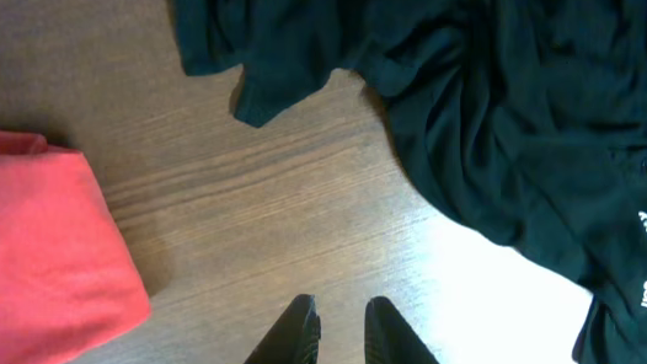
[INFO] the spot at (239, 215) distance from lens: 314 millimetres
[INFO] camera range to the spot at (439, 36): 269 millimetres
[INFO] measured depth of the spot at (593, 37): 295 millimetres
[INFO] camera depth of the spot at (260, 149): 305 millimetres
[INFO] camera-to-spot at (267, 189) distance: 311 millimetres
